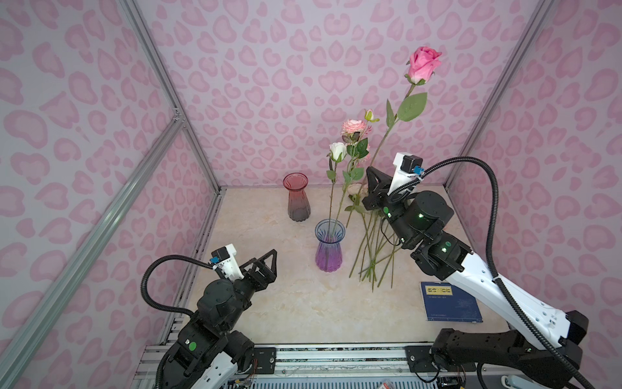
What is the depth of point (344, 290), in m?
0.897
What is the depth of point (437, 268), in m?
0.456
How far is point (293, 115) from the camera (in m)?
0.982
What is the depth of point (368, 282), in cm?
91.4
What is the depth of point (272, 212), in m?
1.128
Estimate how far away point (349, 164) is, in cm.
74.6
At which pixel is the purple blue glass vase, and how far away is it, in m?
(329, 232), 0.853 m
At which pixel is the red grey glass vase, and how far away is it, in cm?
(296, 182), 99.5 cm
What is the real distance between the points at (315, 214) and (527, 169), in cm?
79.1
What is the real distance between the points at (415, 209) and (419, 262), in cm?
11.3
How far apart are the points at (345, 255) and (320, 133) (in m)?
0.530
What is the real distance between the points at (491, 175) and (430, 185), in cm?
83.3
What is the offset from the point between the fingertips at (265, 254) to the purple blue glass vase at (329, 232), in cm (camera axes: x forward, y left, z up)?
17.0, -18.7, 4.4
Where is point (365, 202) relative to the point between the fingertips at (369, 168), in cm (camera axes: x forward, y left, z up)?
-4.7, 1.8, -8.6
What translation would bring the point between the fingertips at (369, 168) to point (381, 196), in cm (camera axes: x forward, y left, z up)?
-7.6, -1.2, -7.2
